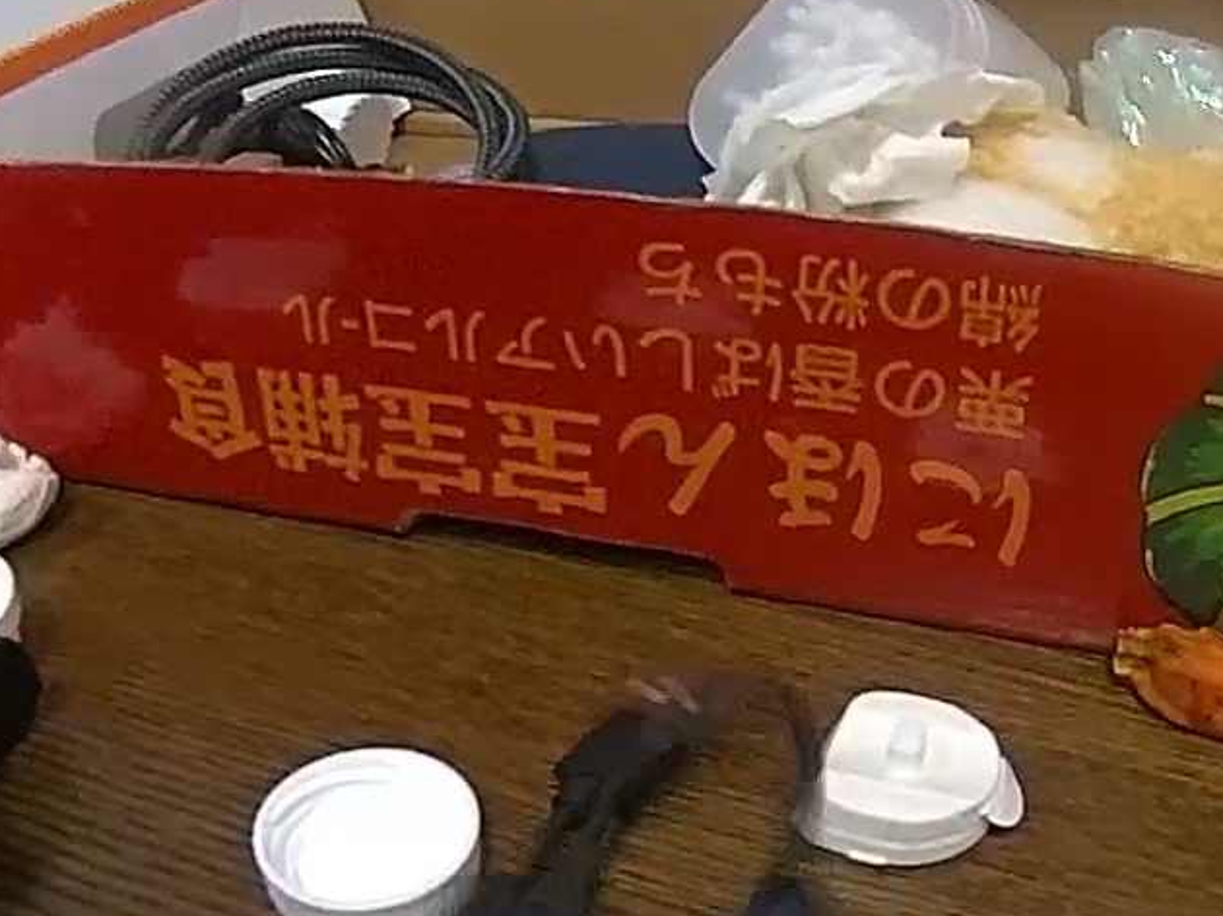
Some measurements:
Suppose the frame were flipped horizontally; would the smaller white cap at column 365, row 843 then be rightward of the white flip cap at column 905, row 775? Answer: yes
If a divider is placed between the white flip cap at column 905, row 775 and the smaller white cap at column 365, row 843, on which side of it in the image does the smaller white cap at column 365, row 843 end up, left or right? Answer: left
